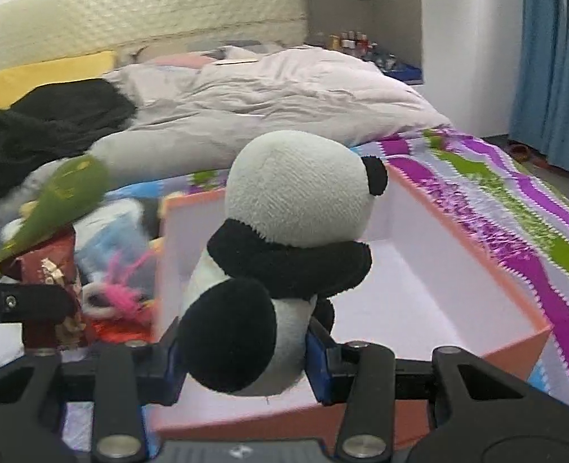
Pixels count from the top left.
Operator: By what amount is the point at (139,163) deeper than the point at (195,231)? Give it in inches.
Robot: 7.9
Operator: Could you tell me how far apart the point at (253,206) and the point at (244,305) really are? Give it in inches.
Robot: 1.4
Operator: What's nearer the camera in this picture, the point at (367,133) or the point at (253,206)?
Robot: point at (253,206)
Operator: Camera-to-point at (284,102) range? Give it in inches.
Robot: 39.5
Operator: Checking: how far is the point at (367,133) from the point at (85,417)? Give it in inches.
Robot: 30.3
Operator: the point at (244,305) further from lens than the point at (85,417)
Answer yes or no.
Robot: No.
